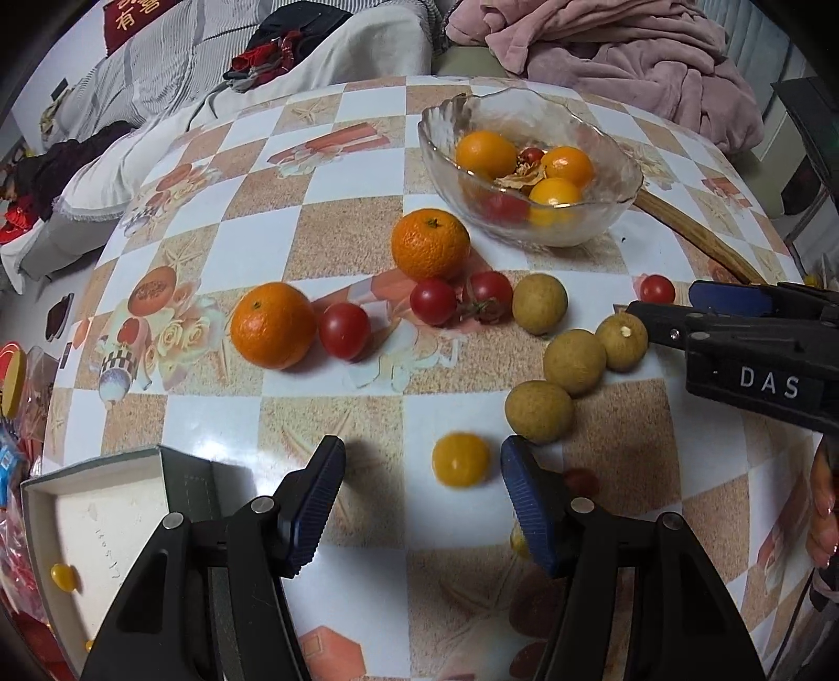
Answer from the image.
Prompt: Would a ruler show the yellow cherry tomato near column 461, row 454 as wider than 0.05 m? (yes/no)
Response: no

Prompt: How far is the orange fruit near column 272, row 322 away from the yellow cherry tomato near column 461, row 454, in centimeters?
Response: 8.8 cm

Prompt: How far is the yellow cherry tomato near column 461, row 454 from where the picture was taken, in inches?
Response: 4.4 in

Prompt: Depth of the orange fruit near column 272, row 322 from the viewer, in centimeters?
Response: 11.8 cm

